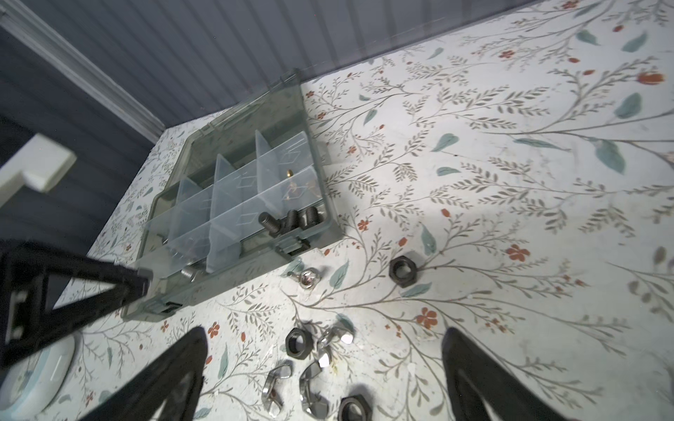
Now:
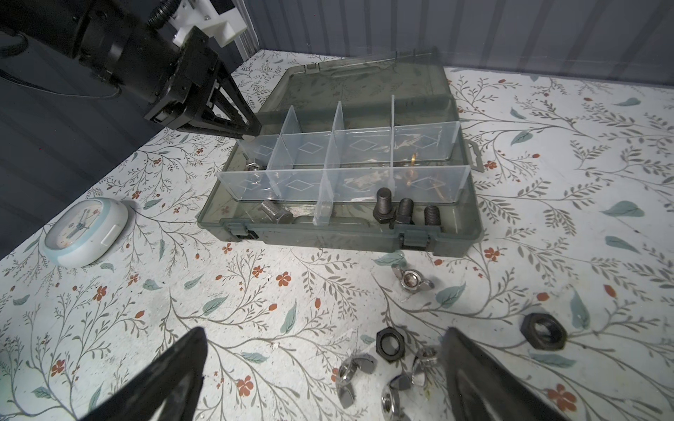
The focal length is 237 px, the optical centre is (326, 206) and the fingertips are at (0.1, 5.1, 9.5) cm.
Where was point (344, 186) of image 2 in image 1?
[240, 224]
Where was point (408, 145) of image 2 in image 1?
[281, 165]
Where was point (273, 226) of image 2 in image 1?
[189, 287]
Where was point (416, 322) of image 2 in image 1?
[319, 312]
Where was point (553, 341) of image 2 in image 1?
[410, 276]
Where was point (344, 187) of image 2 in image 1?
[240, 225]
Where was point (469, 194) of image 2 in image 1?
[324, 187]
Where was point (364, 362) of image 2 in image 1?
[282, 369]
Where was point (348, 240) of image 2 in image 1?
[258, 267]
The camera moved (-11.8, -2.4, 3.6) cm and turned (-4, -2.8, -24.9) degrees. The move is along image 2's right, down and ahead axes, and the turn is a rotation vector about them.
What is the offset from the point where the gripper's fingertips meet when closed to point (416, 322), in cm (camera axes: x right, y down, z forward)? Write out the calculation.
In image 1: (319, 312)
Lens distortion: small
Without the rotation = (319, 312) rotated by (4, 2.8, 24.9) degrees = (291, 283)
Parallax in x = 291 - 416 = -125 px
Pixels from centre = 291 - 326 = -35 px
Depth = (focal length * move right - pixels from centre * move ahead) / parallax = (237 * (-11.8) - (-35) * 3.6) / (-125) = (-2796.6 - (-126)) / (-125) = -2670.6 / (-125) = 21.4 cm
Right of the camera ≈ 8.2 cm
Down from the camera ≈ 9.9 cm
From the fingertips = (right, down, depth) - fingertips = (8.2, 9.9, 21.4) - (0.1, 5.1, 9.5) = (8.1, 4.8, 11.9) cm
Between the fingers? no
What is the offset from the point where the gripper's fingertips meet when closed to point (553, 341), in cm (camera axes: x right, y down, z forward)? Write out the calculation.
In image 1: (410, 276)
Lens distortion: small
Without the rotation = (410, 276) rotated by (4, 2.8, 24.9) degrees = (387, 291)
Parallax in x = 387 - 553 = -166 px
Pixels from centre = 387 - 326 = 61 px
Depth = (focal length * move right - pixels from centre * move ahead) / parallax = (237 * (-11.8) - 61 * 3.6) / (-166) = (-2796.6 - 219.6) / (-166) = -3016.2 / (-166) = 18.2 cm
Right of the camera ≈ 17.6 cm
Down from the camera ≈ 9.8 cm
From the fingertips = (right, down, depth) - fingertips = (17.6, 9.8, 18.2) - (0.1, 5.1, 9.5) = (17.5, 4.7, 8.7) cm
Between the fingers? no
